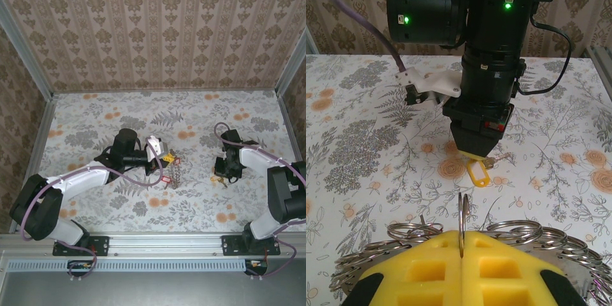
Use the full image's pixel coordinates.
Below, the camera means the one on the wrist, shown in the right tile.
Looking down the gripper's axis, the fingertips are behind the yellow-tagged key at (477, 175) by 22 centimetres.
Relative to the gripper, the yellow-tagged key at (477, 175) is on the right.
